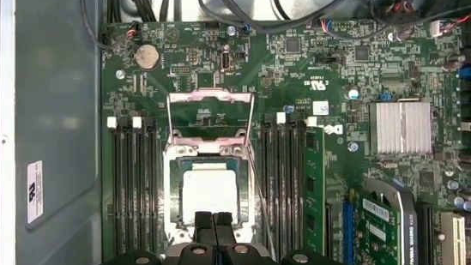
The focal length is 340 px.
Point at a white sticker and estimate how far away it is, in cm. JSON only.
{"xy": [34, 191], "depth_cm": 17.7}
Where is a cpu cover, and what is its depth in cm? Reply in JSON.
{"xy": [210, 94], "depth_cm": 28.2}
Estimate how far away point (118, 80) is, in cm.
28.9
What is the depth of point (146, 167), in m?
0.285
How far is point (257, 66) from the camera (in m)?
0.287
